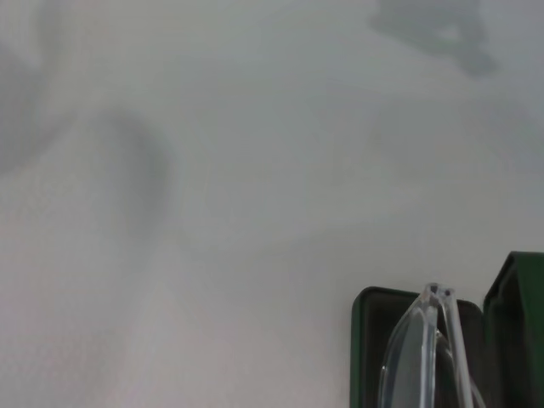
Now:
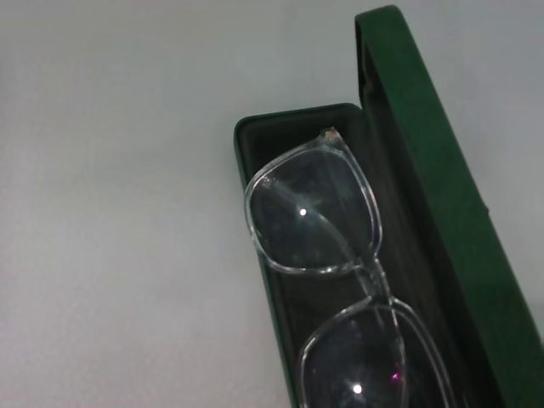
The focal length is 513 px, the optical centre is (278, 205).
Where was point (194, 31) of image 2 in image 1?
[345, 177]
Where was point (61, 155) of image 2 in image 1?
[205, 260]
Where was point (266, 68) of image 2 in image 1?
[401, 231]
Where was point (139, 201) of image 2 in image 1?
[260, 324]
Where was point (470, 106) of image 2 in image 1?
out of view
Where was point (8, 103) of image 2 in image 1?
[175, 198]
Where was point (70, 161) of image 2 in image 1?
[211, 267]
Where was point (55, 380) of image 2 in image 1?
out of view
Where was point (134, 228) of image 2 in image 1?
[249, 350]
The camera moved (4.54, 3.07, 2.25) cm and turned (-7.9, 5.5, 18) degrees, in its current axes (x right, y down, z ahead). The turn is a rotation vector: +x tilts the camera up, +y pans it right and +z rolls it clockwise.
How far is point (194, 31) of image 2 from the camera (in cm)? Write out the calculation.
Match in image 1: (345, 177)
Lens distortion: small
Corrected for the turn = (345, 177) rotated by (7.9, -5.5, -18) degrees = (274, 95)
Parallax in x = 274 - 194 = 80 px
Pixels from centre = 274 - 278 = -4 px
Depth = (focal length * move right - pixels from centre * move ahead) / parallax = (513 * 4.54 - (-4) * 2.25) / 80 = (2329.02 - (-9)) / 80 = 2338.02 / 80 = 29.2 cm
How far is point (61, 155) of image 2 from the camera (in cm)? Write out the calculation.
Match in image 1: (205, 260)
Lens distortion: small
Corrected for the turn = (205, 260) rotated by (7.9, -5.5, -18) degrees = (165, 218)
Parallax in x = 165 - 61 = 104 px
Pixels from centre = 165 - 278 = -113 px
Depth = (focal length * move right - pixels from centre * move ahead) / parallax = (513 * 4.54 - (-113) * 2.25) / 104 = (2329.02 - (-254.25)) / 104 = 2583.27 / 104 = 24.8 cm
